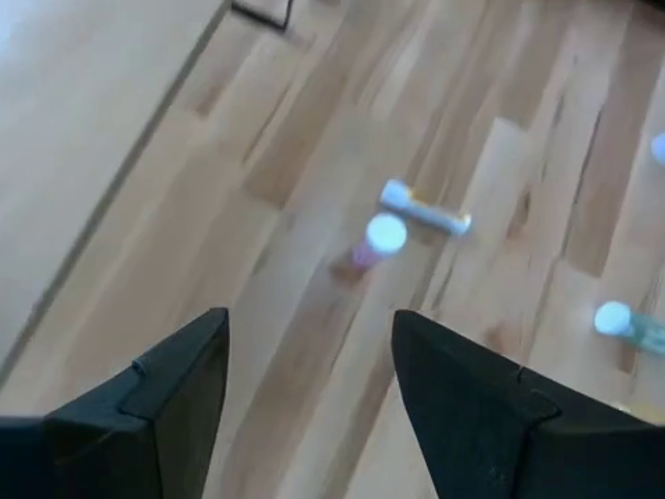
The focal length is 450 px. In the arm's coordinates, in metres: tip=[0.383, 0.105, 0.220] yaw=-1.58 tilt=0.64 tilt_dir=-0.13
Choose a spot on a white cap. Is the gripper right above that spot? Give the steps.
White cap: at (613, 318)
Spot straight below the gripper: (266, 367)
Gap right in the picture ≈ 0.273 m
Gap up in the picture ≈ 0.038 m
Picture right, in the arm's axes = (cos(yaw), sin(yaw)) = (cos(-1.58), sin(-1.58)) = (-0.009, -1.000)
Picture up, in the arm's axes = (-sin(yaw), cos(yaw)) = (1.000, -0.009)
Move = gap right × picture right + gap up × picture up = 0.273 × (-0.009, -1.000) + 0.038 × (1.000, -0.009) = (0.036, -0.273) m
Goal = tip + move = (0.383, 0.105) + (0.036, -0.273) = (0.419, -0.168) m
Length of the move = √(0.036² + (-0.273)²) = 0.275 m
Lined up (within 0.02 m)? 0.275 ≥ 0.02, so no
